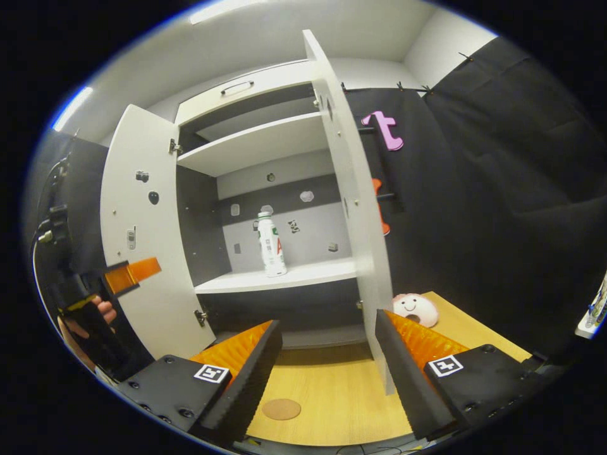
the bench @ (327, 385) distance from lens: 16.6 inches.
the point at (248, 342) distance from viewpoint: 4.2 inches.
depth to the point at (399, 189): 35.0 inches.
